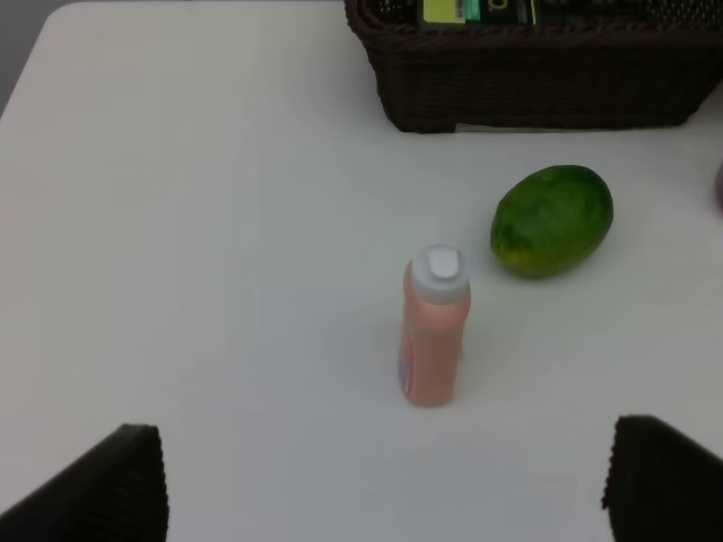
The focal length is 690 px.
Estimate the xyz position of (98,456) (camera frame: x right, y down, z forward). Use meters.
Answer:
(-0.037, 0.027, 0.098)

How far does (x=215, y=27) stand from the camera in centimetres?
63.4

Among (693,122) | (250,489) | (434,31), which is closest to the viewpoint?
(250,489)

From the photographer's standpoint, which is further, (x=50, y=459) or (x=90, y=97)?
(x=90, y=97)

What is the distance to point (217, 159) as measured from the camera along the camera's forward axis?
0.526 meters

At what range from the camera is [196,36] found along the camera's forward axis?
625 millimetres

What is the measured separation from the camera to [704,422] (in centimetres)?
39.1

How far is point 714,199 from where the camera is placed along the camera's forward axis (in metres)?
0.499

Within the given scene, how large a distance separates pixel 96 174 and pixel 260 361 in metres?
0.210

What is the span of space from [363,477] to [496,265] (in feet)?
0.562

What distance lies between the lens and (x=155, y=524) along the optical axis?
0.108 metres

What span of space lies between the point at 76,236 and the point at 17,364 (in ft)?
0.331

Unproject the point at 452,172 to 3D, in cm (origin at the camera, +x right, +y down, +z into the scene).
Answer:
(7.0, -7.1, 51.9)

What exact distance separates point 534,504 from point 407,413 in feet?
0.270

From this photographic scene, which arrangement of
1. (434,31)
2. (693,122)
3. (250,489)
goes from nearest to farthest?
(250,489), (434,31), (693,122)

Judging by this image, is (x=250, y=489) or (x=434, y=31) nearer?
(x=250, y=489)

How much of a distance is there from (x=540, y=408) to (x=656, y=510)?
307mm

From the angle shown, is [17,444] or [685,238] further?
[685,238]

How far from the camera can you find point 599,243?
43.0cm

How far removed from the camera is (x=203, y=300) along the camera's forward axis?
0.444 meters

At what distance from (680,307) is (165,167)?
373 millimetres

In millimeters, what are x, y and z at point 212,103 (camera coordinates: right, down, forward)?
(-121, -134, 567)

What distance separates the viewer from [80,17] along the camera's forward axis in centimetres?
64.5
